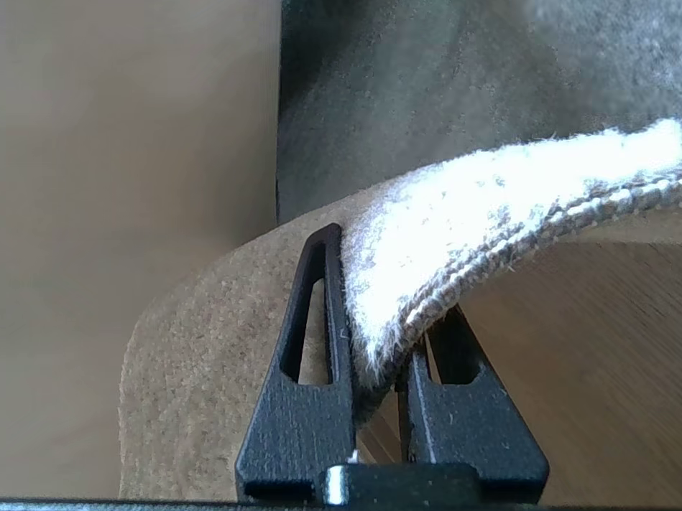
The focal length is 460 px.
Query: Depth-wise, pixel column 663, row 414 or pixel column 11, row 230: which comes first?
Result: pixel column 11, row 230
Query: I need to know: is pixel column 46, row 102 nearer the camera than pixel column 258, row 141 is?
Result: Yes.
Query: Given 0.2 meters, is pixel column 92, row 327 nearer the camera than that?
Result: No.
